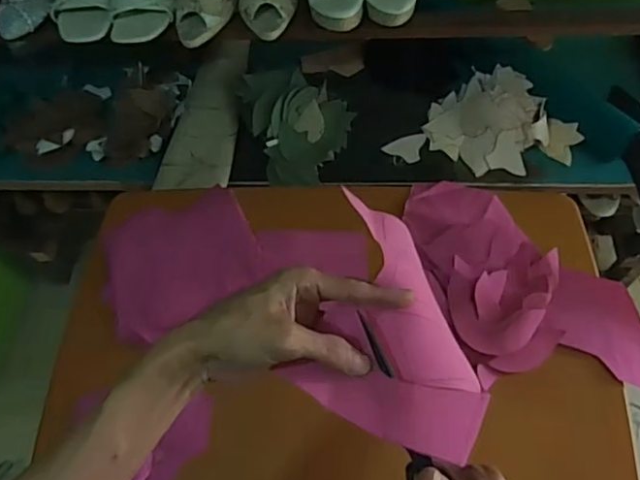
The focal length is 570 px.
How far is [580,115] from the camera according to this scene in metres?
0.984

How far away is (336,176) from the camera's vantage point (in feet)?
3.294

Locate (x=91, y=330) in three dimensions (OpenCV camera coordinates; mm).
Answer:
(-305, 117, 798)

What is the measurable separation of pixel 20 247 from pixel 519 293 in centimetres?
113.9

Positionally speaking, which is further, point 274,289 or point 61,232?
point 61,232

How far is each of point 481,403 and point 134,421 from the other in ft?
0.767

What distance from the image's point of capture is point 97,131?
1.150 m

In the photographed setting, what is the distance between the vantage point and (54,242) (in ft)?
4.718

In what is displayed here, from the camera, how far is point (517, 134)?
3.189 ft

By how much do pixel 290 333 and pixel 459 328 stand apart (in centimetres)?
44.1

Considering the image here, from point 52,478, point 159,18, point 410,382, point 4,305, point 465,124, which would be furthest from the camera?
point 4,305

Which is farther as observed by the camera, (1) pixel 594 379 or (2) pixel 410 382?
(1) pixel 594 379

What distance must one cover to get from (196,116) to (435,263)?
1.673 feet

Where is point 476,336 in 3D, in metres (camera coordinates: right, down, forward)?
(0.209, 0.124, 0.769)

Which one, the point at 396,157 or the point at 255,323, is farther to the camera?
the point at 396,157

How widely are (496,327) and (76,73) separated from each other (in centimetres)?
91.5

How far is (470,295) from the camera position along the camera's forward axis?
2.578 feet

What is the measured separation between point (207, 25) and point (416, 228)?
1.406ft

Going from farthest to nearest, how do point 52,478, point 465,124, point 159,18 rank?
1. point 465,124
2. point 159,18
3. point 52,478

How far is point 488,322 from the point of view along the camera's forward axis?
0.771 meters

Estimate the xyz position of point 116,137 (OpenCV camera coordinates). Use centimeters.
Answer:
(-36.7, -19.1, 104.0)

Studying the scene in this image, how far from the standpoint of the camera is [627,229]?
1.338m

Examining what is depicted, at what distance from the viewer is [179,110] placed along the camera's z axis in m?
1.053
